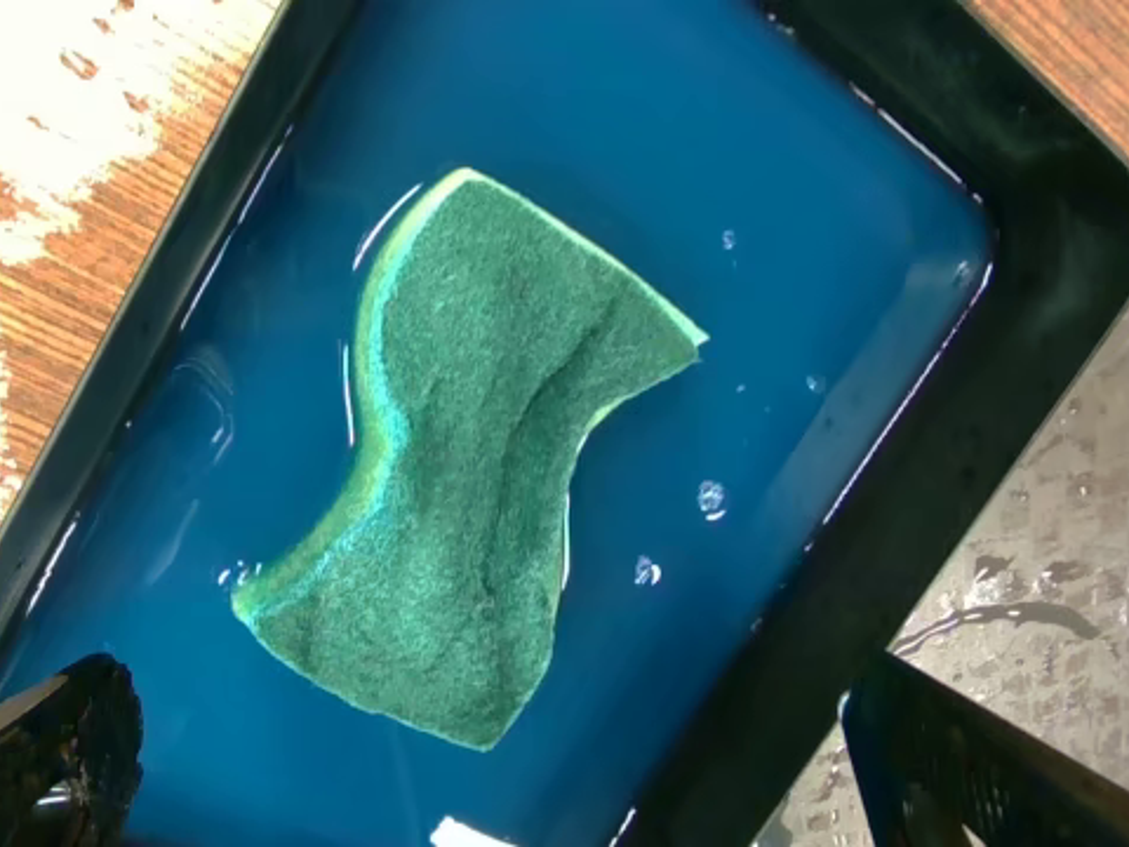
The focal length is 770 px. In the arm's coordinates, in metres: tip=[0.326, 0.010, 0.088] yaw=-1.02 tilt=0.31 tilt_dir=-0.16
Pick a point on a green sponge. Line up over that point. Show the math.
Green sponge: pixel (481, 471)
Going straight down, the gripper lands at: (418, 509)
Offset right in the picture ≈ 0.013 m
Offset up in the picture ≈ 0.008 m
Picture right, in the arm's axes = (cos(yaw), sin(yaw)) = (cos(-1.02), sin(-1.02)) = (0.523, -0.852)
Picture up, in the arm's axes = (-sin(yaw), cos(yaw)) = (0.852, 0.523)
Move = offset right × picture right + offset up × picture up = 0.013 × (0.523, -0.852) + 0.008 × (0.852, 0.523) = (0.014, -0.007) m
Goal = tip + move = (0.326, 0.010) + (0.014, -0.007) = (0.340, 0.003) m
Distance to move = √(0.014² + (-0.007)²) = 0.016 m
Lined up to begin with (within 0.02 m)? 0.016 < 0.02, so yes
